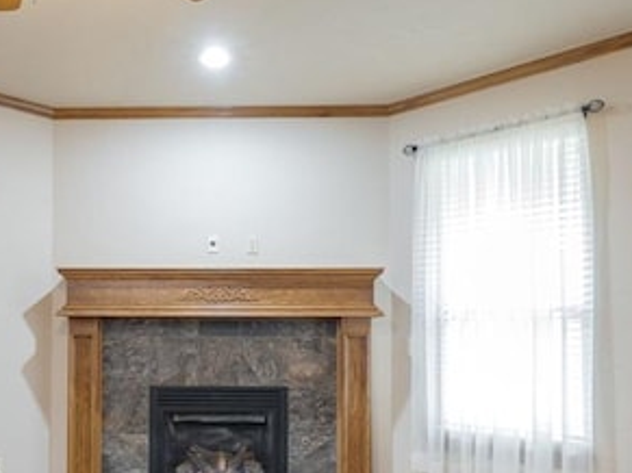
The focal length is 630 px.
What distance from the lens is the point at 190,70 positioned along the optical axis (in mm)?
3659

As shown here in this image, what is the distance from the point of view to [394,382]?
4.15 m

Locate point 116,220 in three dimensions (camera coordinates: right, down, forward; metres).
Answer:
(-1.33, -0.11, 4.09)

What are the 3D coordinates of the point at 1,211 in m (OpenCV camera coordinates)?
(-1.99, -0.16, 3.78)

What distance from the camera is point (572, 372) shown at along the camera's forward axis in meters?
3.51

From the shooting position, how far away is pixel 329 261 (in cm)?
421

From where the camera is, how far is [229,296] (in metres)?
3.94

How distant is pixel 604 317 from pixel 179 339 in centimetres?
243

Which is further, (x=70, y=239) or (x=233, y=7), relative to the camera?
(x=70, y=239)

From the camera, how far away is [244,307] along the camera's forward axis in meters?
3.93

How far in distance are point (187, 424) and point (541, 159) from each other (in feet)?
8.72

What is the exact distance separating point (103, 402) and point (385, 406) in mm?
1842

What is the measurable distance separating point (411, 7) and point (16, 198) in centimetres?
256

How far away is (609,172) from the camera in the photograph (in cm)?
361

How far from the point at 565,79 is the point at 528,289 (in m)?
1.15

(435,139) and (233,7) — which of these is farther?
(435,139)

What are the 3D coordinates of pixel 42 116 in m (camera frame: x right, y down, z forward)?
(-1.82, -0.80, 4.08)

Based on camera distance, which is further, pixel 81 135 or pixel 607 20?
pixel 81 135

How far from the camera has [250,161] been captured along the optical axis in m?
4.25

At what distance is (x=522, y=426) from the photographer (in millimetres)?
3608

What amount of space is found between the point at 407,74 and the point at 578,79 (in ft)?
2.90
